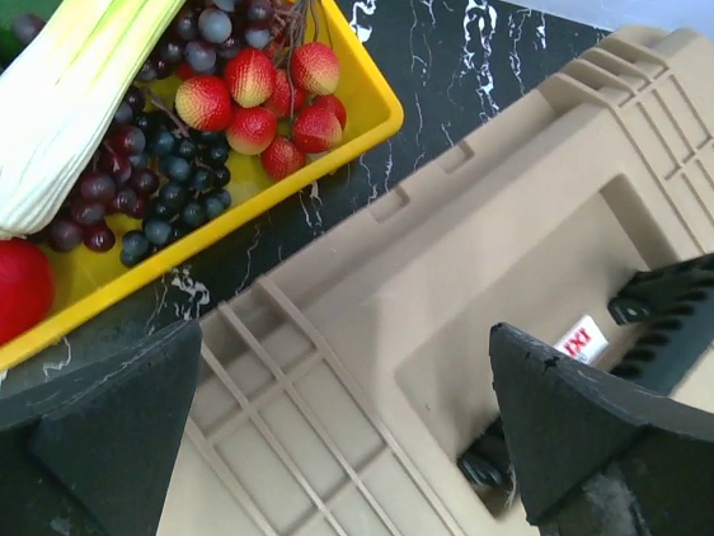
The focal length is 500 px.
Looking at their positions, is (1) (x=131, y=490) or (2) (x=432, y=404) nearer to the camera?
(1) (x=131, y=490)

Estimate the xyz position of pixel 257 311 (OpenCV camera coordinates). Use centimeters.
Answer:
(-4.1, 1.8, 20.6)

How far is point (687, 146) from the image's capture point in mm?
279

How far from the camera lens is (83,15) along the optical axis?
0.899ft

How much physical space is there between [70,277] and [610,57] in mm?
379

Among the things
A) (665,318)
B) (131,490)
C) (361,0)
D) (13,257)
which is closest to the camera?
(131,490)

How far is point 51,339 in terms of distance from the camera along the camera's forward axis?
0.289 meters

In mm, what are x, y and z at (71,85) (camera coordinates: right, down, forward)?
(-161, -103, 274)

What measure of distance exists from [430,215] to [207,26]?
7.62 inches

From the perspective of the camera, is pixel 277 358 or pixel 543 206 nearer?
pixel 277 358

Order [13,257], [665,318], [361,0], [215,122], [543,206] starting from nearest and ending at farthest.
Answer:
[665,318], [543,206], [13,257], [215,122], [361,0]

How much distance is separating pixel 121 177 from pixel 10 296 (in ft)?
0.333

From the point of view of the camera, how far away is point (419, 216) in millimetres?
243

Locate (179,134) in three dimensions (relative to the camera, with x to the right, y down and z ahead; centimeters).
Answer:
(-13.4, -10.1, 37.1)

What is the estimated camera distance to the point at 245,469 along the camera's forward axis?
0.176m

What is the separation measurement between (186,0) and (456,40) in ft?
0.960

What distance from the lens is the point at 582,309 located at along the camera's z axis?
0.258 meters

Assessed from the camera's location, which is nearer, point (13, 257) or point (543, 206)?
point (543, 206)

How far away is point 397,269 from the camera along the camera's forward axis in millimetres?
209

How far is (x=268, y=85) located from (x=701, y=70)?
10.77 inches

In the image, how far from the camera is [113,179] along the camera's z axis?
0.331 m

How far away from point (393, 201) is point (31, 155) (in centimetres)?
19.9

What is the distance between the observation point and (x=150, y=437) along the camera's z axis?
4.45 inches
